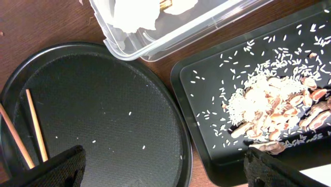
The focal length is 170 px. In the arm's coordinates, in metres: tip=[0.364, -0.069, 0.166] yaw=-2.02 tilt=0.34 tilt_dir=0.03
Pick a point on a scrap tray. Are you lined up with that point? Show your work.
Scrap tray: at (207, 88)
Spot straight below the gripper: (182, 102)
Gap right in the picture ~ 0.038 m
Gap up in the picture ~ 0.020 m
Picture right, in the arm's axes = (cos(yaw), sin(yaw)) = (cos(-2.02), sin(-2.02)) = (-0.434, -0.901)
Picture up, in the arm's axes = (-sin(yaw), cos(yaw)) = (0.901, -0.434)
Move = gap right * picture right + gap up * picture up = 0.038 * (-0.434, -0.901) + 0.020 * (0.901, -0.434) = (0.002, -0.043) m
Goal = tip + move = (0.364, -0.069) + (0.002, -0.043) = (0.366, -0.112) m
Length of the move = sqrt(0.002**2 + (-0.043)**2) = 0.043 m
Lined up (within 0.02 m)? 0.043 >= 0.02, so no
